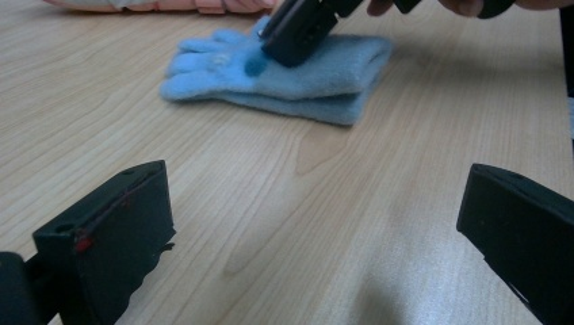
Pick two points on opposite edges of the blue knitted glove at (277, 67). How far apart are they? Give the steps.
Real size ~ 12.6 cm
Endpoints: (179, 53), (374, 81)
Size in the image = sqrt((374 - 179)**2 + (81 - 53)**2) = 197 px
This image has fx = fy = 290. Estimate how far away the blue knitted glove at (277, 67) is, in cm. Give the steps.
Distance = focal length * real size / size in the image = 290 * 12.6 / 197 = 18.5 cm
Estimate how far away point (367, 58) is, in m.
0.158
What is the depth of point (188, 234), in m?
0.123
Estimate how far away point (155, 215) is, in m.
0.079
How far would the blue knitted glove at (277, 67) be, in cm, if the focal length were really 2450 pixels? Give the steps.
Distance = focal length * real size / size in the image = 2450 * 12.6 / 197 = 156.7 cm
